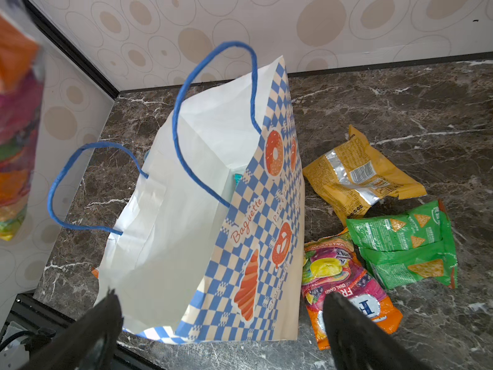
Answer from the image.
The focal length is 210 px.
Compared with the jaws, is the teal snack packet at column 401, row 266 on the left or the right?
right

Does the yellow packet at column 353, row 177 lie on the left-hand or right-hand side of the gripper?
right

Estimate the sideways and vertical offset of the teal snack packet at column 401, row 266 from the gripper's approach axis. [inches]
11.1 to the right; 6.6 down

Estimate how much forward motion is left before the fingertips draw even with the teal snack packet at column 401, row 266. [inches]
6.8

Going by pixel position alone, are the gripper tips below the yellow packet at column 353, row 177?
yes

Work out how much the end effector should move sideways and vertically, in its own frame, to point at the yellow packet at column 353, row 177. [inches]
9.7 to the right; 3.0 down

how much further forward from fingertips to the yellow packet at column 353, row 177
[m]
0.291

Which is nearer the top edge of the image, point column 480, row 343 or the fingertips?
the fingertips

